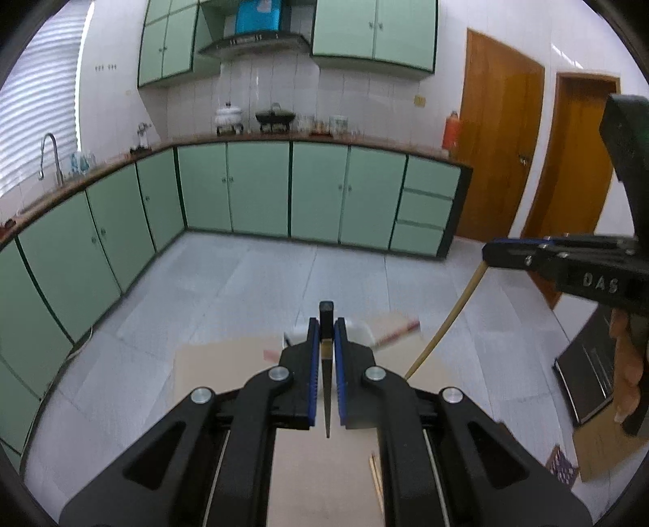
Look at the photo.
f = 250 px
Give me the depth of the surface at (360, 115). 1.74 m or so.
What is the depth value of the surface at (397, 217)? Depth: 1.65 m.
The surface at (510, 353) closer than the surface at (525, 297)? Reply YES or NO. YES
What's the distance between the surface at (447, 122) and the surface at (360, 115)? About 0.69 m.
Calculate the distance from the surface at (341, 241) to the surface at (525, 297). 1.58 m or so.
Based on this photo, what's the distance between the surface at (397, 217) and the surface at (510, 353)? Approximately 1.17 m.
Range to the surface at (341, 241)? It's about 1.81 m away.
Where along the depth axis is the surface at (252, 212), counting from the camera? Its depth is about 1.75 m.
